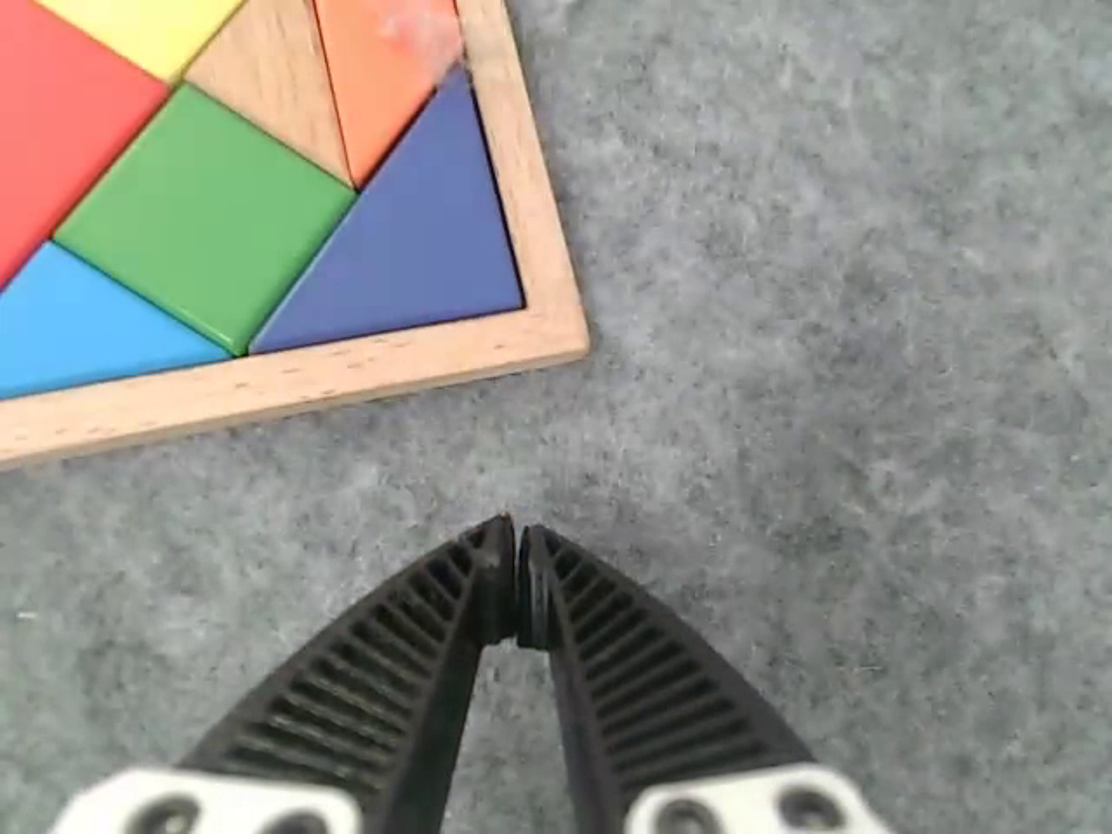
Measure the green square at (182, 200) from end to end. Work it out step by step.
True size ≈ 3.7 cm
Edge pixels: (118, 158), (296, 276)
Apparent size = √((296 - 118)² + (276 - 158)²) = 214 px
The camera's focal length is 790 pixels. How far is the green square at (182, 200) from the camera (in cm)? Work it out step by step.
Distance from the camera = focal length · true size / apparent size = 790 · 3.7 / 214 = 13.7 cm
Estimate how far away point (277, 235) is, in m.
0.140
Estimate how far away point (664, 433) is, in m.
0.151
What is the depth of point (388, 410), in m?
0.144
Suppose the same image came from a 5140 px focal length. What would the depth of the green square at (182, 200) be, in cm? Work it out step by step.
Distance from the camera = focal length · true size / apparent size = 5140 · 3.7 / 214 = 88.9 cm
